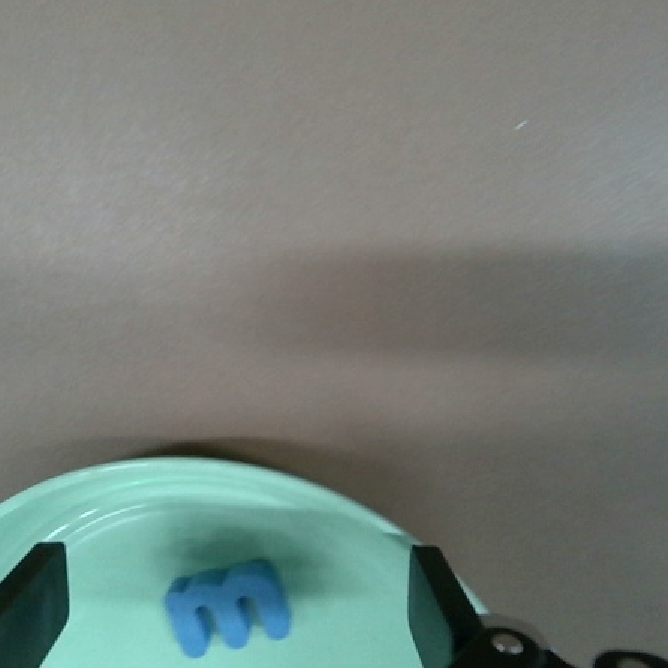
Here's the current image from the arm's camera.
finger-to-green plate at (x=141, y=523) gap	40 mm
